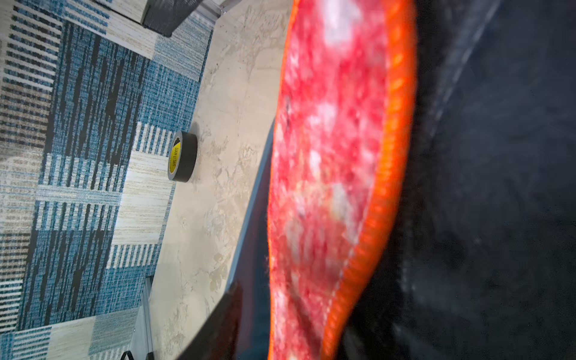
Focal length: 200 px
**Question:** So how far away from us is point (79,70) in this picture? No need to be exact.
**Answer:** 42 centimeters

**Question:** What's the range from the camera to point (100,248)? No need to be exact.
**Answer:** 54 centimeters

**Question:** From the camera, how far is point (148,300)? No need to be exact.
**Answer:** 56 centimeters

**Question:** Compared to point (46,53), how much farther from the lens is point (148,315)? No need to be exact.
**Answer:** 15 centimeters

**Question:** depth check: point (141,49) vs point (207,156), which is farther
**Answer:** point (141,49)

